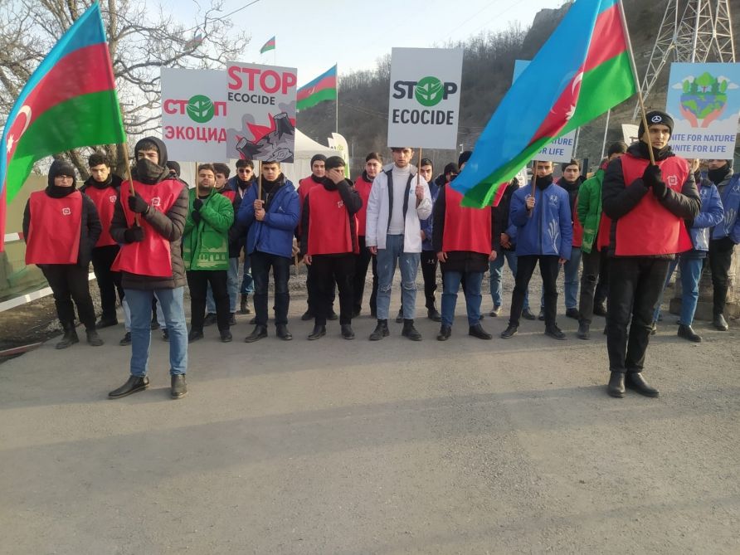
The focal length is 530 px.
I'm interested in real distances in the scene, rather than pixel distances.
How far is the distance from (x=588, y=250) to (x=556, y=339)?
48.4 inches

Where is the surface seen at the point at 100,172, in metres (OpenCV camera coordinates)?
(-3.30, -1.28, 6.49)

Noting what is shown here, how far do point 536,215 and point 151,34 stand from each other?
10138 mm

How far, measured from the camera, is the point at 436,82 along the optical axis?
19.6 feet

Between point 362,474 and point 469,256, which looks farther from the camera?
point 469,256

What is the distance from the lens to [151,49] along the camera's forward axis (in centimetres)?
1210

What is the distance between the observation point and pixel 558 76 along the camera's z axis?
410 cm

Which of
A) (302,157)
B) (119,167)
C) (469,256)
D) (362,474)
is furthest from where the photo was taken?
(302,157)

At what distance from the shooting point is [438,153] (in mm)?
59125

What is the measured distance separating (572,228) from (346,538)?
511 cm

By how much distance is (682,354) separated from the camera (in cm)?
563

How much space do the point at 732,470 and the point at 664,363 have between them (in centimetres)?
214

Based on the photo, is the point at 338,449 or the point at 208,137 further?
the point at 208,137

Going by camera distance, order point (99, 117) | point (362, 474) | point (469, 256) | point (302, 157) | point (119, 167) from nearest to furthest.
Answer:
point (362, 474)
point (99, 117)
point (469, 256)
point (119, 167)
point (302, 157)

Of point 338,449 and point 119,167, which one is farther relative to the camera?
point 119,167

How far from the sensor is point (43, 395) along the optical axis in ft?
15.2

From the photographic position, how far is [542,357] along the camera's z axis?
18.3ft

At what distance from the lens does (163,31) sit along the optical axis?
12070 millimetres

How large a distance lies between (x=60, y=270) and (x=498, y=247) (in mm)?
5167

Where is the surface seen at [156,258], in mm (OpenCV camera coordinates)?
(-1788, -160, 4426)

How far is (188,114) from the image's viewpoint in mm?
6418

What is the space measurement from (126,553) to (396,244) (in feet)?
14.4

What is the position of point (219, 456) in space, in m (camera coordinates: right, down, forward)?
(-1.01, 1.20, 3.54)
